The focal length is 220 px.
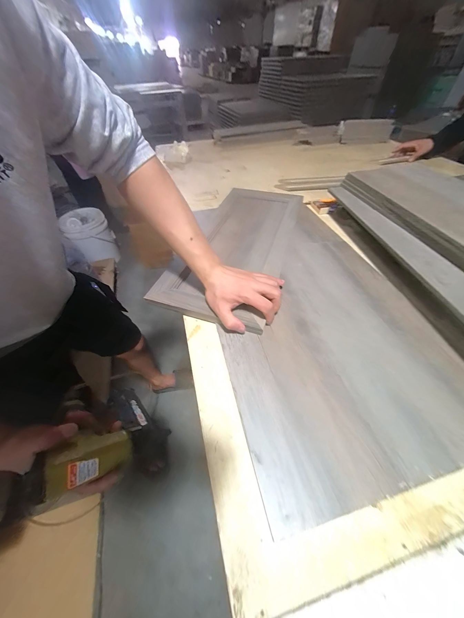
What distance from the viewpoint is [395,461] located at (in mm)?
254

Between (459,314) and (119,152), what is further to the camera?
(459,314)

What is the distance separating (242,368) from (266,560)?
0.199 meters

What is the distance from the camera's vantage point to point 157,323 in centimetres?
142.8

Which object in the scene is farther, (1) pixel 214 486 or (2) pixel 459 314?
(2) pixel 459 314

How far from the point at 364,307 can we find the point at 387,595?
0.360 m

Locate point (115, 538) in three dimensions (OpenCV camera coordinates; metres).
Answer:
(-0.442, 0.873, 0.817)

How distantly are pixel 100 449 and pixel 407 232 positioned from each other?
663 millimetres

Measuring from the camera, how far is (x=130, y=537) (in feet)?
2.666

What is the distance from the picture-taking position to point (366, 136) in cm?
105.5

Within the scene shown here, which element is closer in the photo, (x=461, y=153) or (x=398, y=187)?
(x=398, y=187)

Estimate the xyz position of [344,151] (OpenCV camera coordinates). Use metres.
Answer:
(0.530, -0.743, 1.015)

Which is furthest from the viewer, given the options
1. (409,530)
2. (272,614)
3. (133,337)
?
(133,337)

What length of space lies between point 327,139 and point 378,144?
241 mm

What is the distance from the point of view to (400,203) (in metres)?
0.468

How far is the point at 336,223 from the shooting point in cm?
61.9

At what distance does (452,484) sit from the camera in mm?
245

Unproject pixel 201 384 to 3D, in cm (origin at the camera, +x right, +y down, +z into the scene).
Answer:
(-4.6, 11.5, 32.7)

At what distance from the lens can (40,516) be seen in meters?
0.836

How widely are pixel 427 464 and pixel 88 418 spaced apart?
1.457ft

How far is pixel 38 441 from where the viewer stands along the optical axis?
24.5cm

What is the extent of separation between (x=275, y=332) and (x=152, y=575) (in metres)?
1.059

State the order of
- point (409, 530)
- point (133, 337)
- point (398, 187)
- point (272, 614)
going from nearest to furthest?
point (272, 614)
point (409, 530)
point (398, 187)
point (133, 337)
